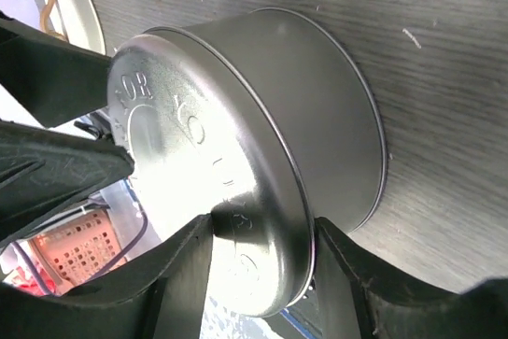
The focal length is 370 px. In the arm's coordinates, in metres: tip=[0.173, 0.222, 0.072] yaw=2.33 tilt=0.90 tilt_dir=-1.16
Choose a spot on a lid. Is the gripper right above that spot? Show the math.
Lid: pixel (202, 142)
Where the gripper would land: (261, 223)
Error right in the image ≈ -0.021 m
Error up in the image ≈ 0.033 m
Image right, in the arm's axes = (cos(yaw), sin(yaw)) = (cos(2.33), sin(2.33)) = (-0.688, 0.725)
Image up, in the arm's axes = (-sin(yaw), cos(yaw)) = (-0.725, -0.688)
Move = error right * image right + error up * image up = -0.021 * (-0.688, 0.725) + 0.033 * (-0.725, -0.688) = (-0.009, -0.038) m
New position = tip + move = (0.173, 0.222) + (-0.009, -0.038) = (0.164, 0.184) m
Length of the move = sqrt((-0.009)^2 + (-0.038)^2) = 0.039 m
Lined up (within 0.02 m)? 0.039 >= 0.02, so no
